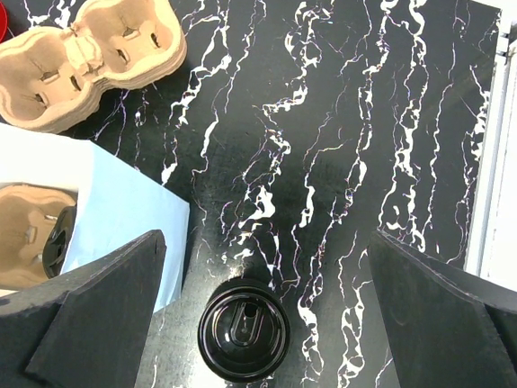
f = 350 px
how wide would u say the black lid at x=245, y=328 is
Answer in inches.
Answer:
3.4 inches.
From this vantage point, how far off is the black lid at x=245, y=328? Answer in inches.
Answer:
13.7 inches.
